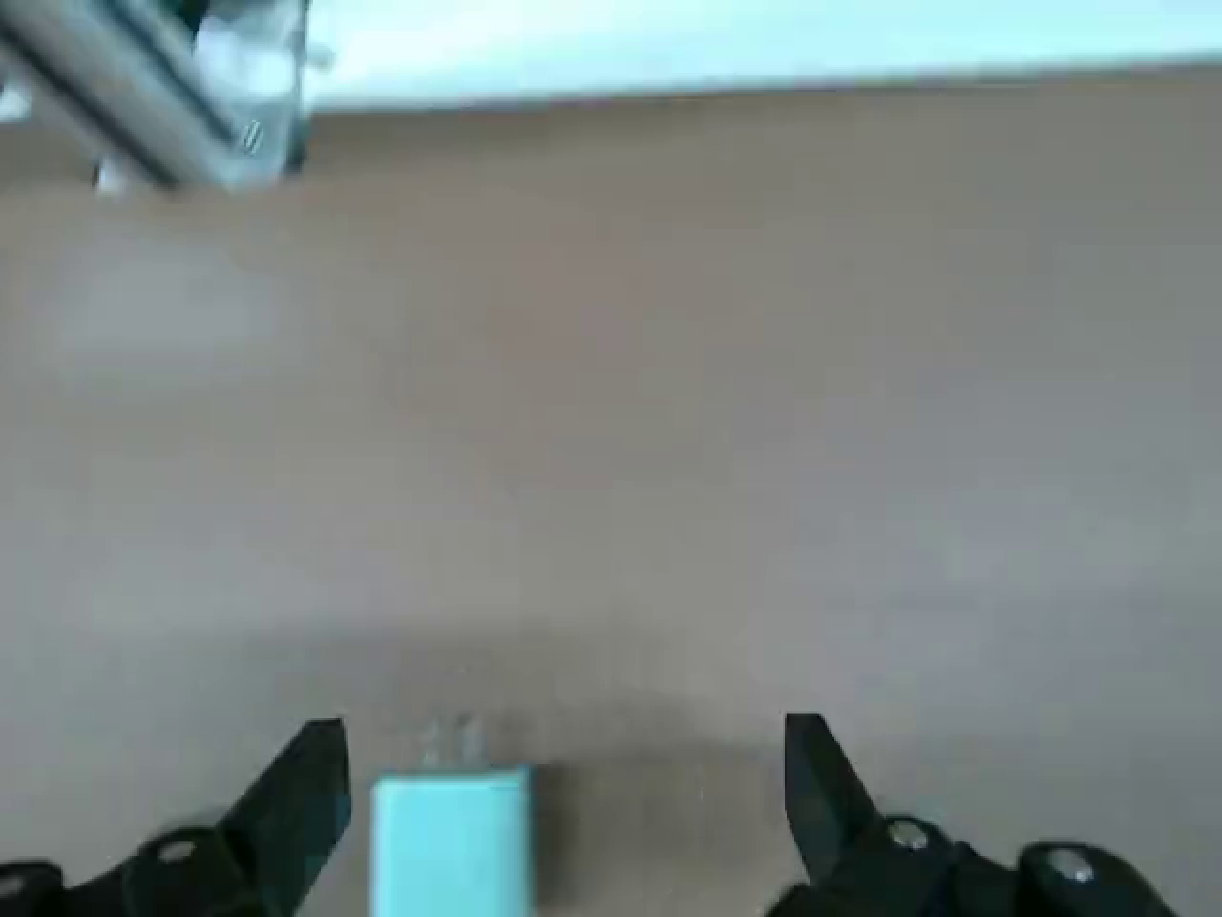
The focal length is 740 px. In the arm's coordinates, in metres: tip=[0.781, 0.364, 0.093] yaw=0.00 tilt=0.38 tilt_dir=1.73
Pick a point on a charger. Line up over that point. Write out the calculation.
Charger: at (451, 843)
Where the gripper would land: (605, 699)
Offset right in the picture ≈ -0.041 m
Offset up in the picture ≈ -0.036 m
Picture right, in the arm's axes = (cos(yaw), sin(yaw)) = (cos(0.00), sin(0.00)) = (1.000, 0.000)
Picture up, in the arm's axes = (-sin(yaw), cos(yaw)) = (0.000, 1.000)
Move = offset right * picture right + offset up * picture up = -0.041 * (1.000, 0.000) + (-0.036) * (0.000, 1.000) = (-0.041, -0.036) m
New position = tip + move = (0.781, 0.364) + (-0.041, -0.036) = (0.740, 0.328) m
Distance to move = sqrt((-0.041)^2 + (-0.036)^2) = 0.055 m
Lined up to begin with (within 0.02 m)? 0.055 >= 0.02, so no
